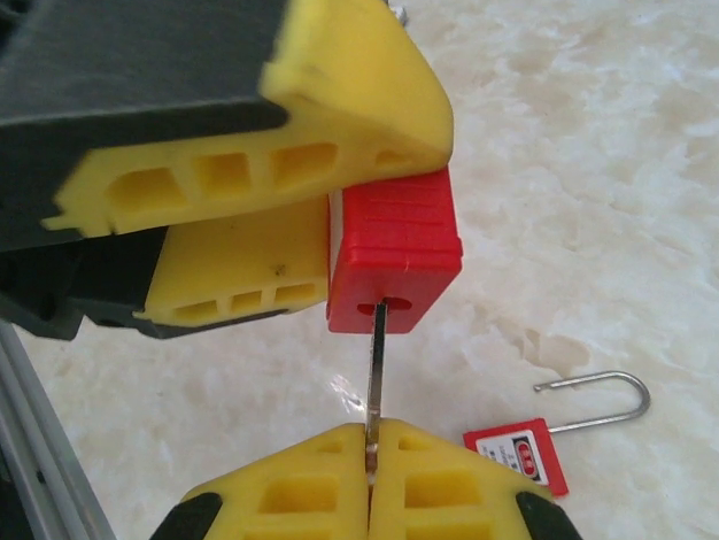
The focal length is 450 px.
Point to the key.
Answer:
[378, 362]

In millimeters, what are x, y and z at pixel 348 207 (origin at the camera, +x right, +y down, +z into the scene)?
(-2, -11, 78)

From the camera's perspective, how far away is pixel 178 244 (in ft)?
0.34

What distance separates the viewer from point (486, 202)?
0.35m

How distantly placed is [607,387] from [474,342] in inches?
3.11

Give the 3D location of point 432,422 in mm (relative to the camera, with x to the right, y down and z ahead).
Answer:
(45, 93, 276)

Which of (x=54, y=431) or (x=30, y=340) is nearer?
(x=54, y=431)

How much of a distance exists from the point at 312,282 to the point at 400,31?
5.9 cm

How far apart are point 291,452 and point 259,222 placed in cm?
5.7

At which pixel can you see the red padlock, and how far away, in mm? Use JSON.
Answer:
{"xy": [395, 253], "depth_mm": 75}

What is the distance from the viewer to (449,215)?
79 mm

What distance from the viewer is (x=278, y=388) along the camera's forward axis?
1.048 feet

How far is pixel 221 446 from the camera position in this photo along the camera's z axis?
31.1cm

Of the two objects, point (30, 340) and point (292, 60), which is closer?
point (292, 60)

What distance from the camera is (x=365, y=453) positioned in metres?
0.08

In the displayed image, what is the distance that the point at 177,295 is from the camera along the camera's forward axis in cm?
10.2

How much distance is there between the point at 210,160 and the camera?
0.07 metres

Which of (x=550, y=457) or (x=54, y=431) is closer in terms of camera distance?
(x=550, y=457)

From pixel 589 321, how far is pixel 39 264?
0.922 feet
